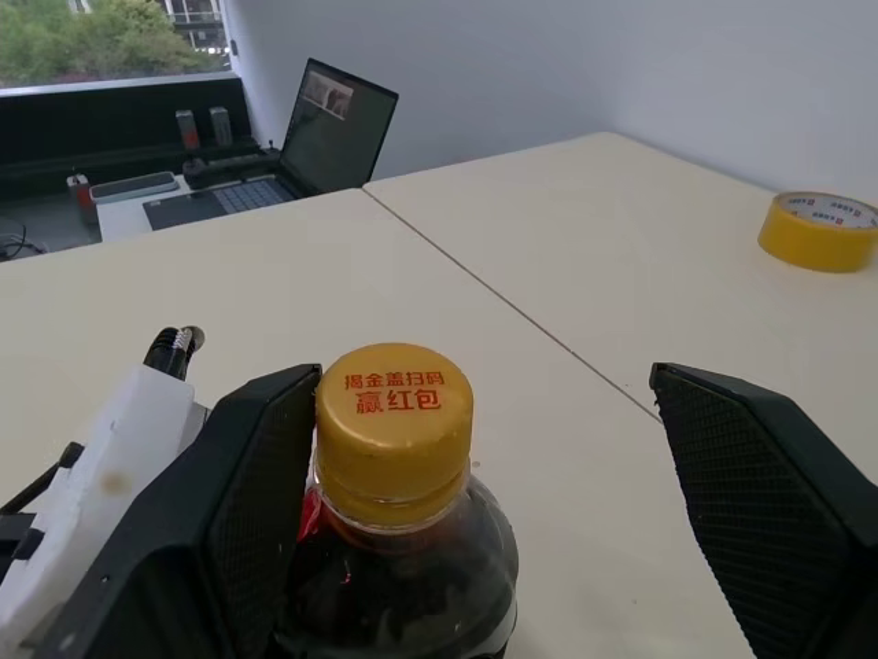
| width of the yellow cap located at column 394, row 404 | 26 millimeters |
